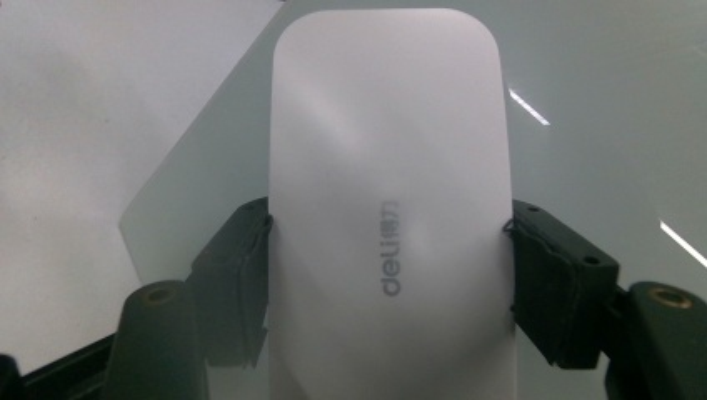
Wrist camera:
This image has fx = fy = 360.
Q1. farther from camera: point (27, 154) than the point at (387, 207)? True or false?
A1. true

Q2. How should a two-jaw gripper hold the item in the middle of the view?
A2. By its two long sides

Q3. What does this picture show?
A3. A pale, smooth object with rounded corners sits between two dark gripper fingers, above a light, shiny surface.

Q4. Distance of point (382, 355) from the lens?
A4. 84 millimeters

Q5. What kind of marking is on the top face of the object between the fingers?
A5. Grey brand lettering

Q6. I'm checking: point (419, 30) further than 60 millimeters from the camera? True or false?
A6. true

